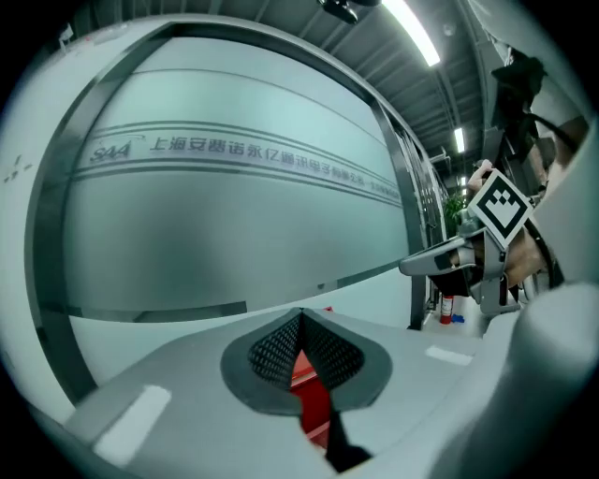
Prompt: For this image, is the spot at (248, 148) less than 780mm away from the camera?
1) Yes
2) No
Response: 1

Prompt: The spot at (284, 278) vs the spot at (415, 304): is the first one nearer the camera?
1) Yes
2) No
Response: 1

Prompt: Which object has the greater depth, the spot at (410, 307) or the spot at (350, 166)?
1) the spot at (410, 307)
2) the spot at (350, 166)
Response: 1

